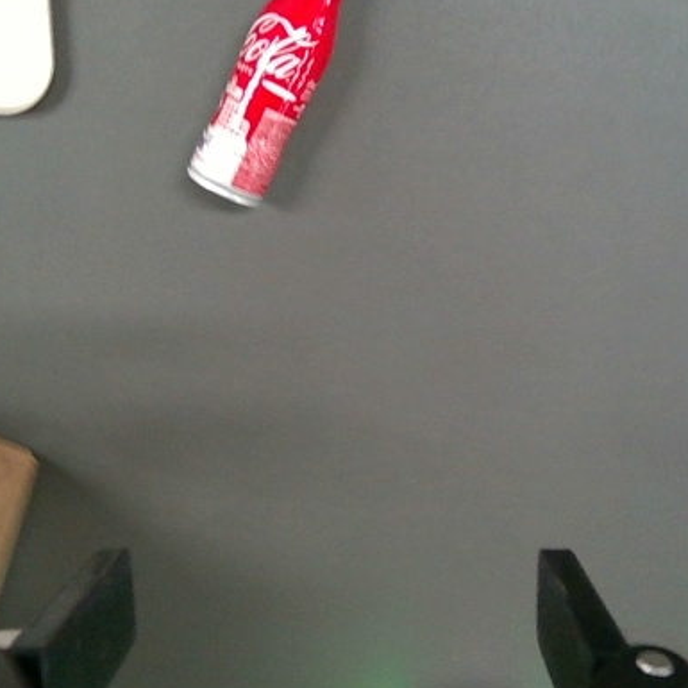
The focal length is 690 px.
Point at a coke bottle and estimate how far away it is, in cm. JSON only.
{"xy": [272, 63], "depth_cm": 42.2}
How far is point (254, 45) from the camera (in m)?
0.42
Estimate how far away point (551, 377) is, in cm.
52.7
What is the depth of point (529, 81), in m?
0.47
